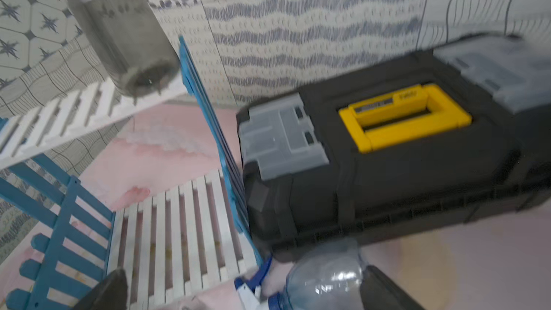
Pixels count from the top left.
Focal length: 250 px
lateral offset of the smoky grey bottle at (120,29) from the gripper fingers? Centering the tool tip on the smoky grey bottle calls for a sideways translation of 12.5 centimeters to the left.
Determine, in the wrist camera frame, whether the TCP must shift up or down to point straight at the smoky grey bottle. To point straight at the smoky grey bottle, the robot's hand shifts in its camera picture up.
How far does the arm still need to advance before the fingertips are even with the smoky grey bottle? The fingertips would come level with the smoky grey bottle after a forward move of 20.8 centimeters.
